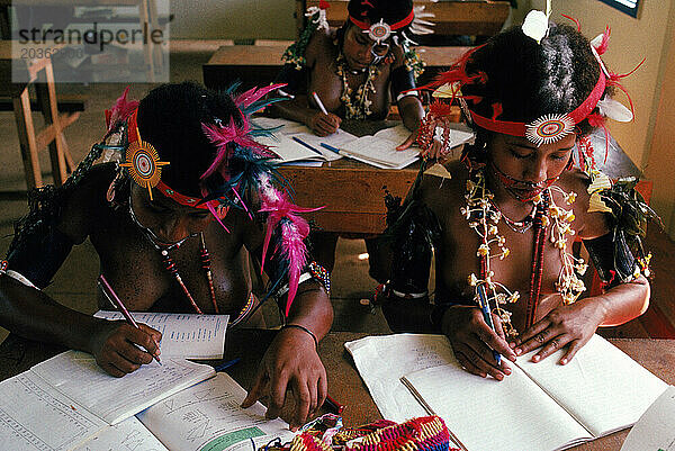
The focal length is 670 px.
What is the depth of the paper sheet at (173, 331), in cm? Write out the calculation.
Edge pixels: (94, 315), (228, 321)
True size ≈ 26.5 cm
Size in the image = √((228 − 94)² + (321 − 315)²) = 134 px
Distance = focal length × true size ÷ size in the image = 670 × 26.5 ÷ 134 = 132.5 cm
